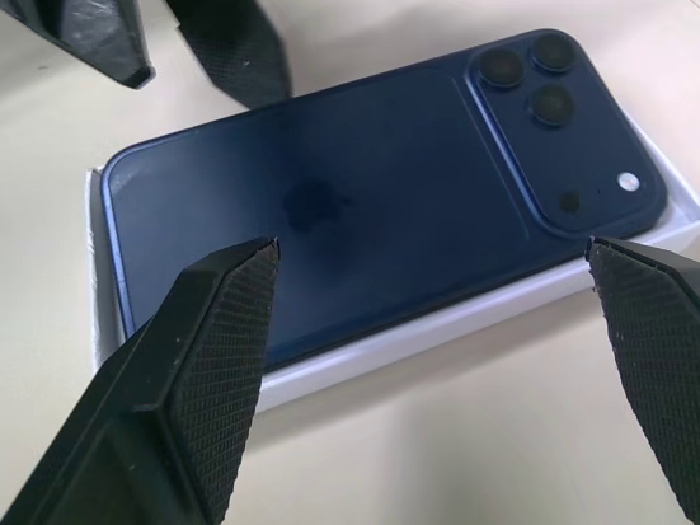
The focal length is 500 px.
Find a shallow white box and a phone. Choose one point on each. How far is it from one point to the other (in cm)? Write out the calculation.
Shallow white box: pixel (685, 216), depth: about 15.5 cm
Phone: pixel (491, 143), depth: about 15.6 cm
Gap across the image: about 6.5 cm
Depth gap = 15.6 - 15.5 = 0.1 cm
Straight-line distance = sqrt(gap across the image^2 + depth gap^2) = sqrt(6.5^2 + 0.1^2) = 6.5 cm
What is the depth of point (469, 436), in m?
0.134
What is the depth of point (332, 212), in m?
0.143
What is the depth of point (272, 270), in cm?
9.7
